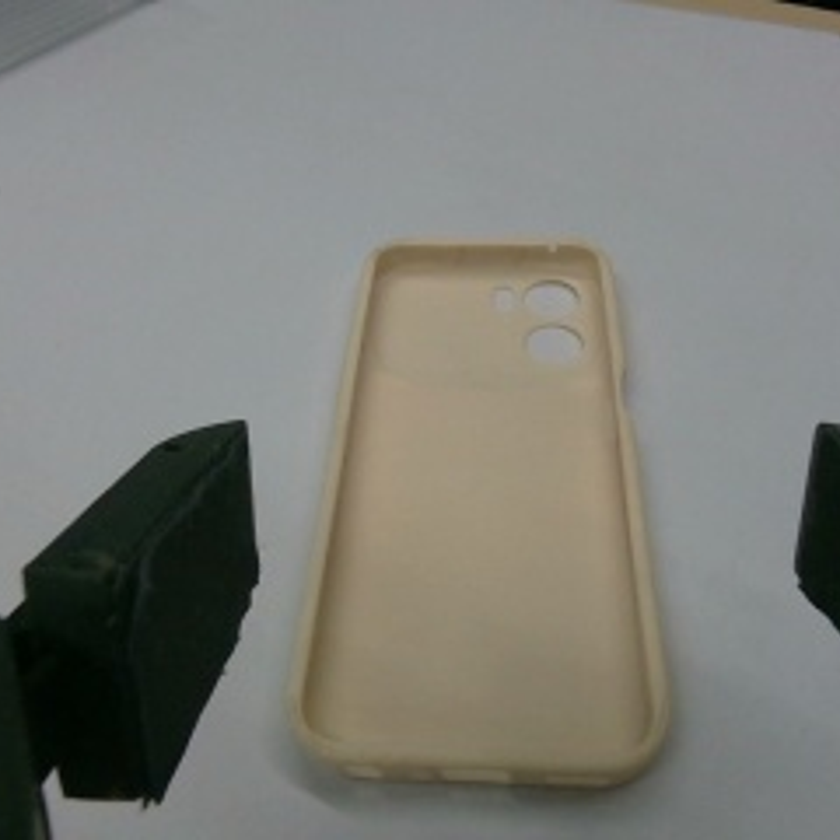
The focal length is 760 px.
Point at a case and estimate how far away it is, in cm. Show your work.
Pixel: (491, 526)
Endpoints: (327, 514), (642, 514)
Apparent span = 642 - 327 = 315 px
True span: about 8.1 cm
Depth = focal length * true span / apparent span = 760 * 8.1 / 315 = 19.5 cm
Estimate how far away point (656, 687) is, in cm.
16.4
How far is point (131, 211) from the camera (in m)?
0.291
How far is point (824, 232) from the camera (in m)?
0.275
